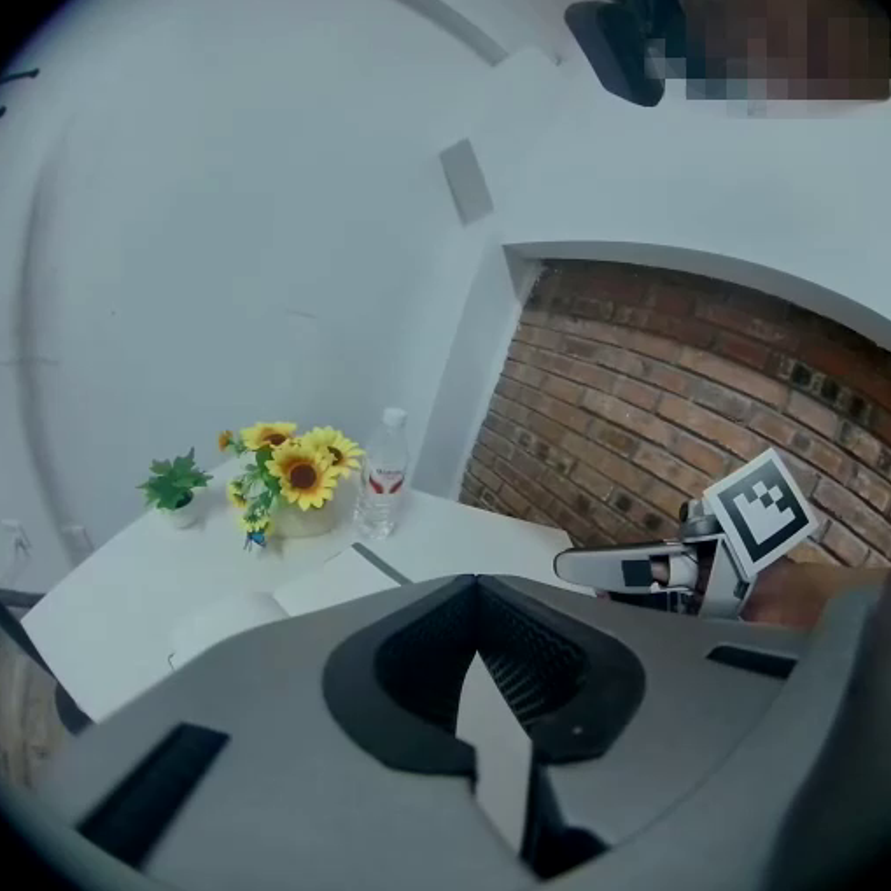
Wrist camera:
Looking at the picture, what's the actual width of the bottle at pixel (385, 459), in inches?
2.5 inches
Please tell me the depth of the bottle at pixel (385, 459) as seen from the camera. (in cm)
35.6 centimeters
